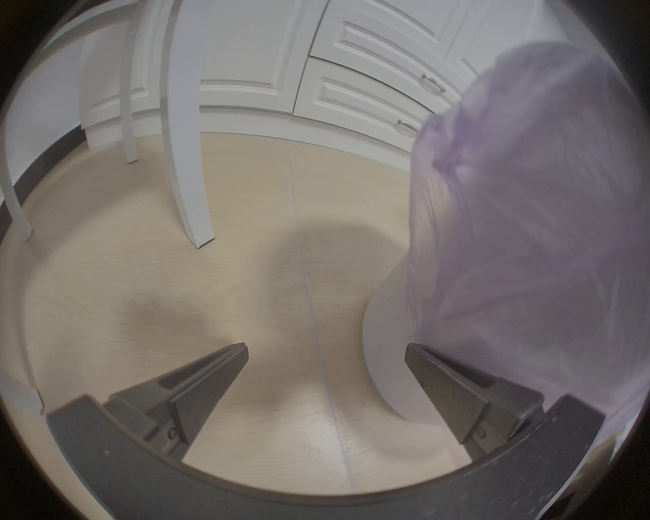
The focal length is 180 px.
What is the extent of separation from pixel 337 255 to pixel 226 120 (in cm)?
54.5

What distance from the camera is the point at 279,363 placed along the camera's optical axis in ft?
0.44

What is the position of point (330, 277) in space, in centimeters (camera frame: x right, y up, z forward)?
(0.7, -2.0, 20.9)

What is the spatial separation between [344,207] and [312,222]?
90 mm

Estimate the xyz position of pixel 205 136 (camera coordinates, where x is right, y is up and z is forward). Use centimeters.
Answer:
(-34.5, 36.0, 38.1)

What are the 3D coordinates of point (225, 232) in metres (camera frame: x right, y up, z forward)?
(-0.126, 0.037, 0.204)

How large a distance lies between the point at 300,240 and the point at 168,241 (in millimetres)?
168

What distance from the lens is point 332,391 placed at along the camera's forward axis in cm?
13.1

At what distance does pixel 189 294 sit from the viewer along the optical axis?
144mm

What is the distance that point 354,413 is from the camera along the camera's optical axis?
4.82 inches

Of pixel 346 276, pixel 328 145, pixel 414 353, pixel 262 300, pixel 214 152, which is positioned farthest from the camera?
pixel 328 145

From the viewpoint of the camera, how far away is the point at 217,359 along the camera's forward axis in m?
0.07

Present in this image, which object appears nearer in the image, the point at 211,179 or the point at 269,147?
the point at 211,179

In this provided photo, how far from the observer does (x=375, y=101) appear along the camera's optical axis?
0.42 metres

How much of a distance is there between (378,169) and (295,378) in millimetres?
620

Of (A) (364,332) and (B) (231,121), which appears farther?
(B) (231,121)

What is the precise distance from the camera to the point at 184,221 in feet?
0.51

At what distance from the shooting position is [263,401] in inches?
4.41

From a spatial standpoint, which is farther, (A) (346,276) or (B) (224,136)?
(B) (224,136)

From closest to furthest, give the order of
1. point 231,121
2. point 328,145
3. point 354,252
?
1. point 354,252
2. point 231,121
3. point 328,145

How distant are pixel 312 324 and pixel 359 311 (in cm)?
5.7

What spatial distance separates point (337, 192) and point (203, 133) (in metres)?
0.47

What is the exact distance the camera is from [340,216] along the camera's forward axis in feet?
0.98
